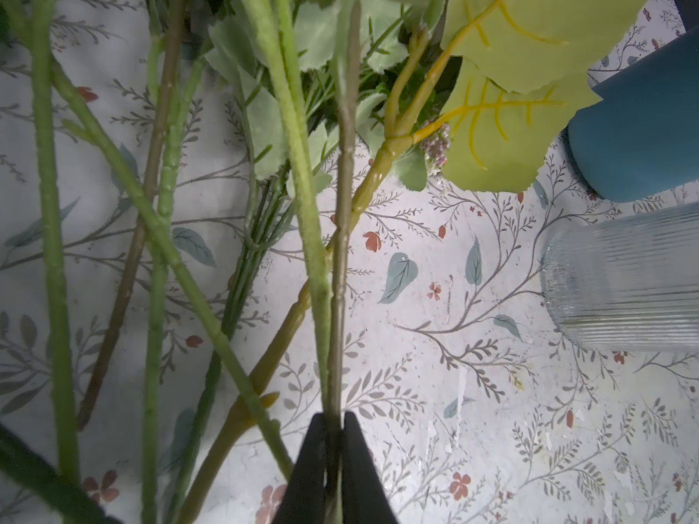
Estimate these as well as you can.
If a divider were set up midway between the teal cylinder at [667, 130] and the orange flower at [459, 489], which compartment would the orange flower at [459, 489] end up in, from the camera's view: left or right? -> Left
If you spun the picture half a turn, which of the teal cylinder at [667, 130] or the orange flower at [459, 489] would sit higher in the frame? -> The orange flower
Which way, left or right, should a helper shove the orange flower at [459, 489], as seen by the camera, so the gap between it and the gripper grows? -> Right
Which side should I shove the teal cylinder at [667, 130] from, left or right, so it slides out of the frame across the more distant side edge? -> Right
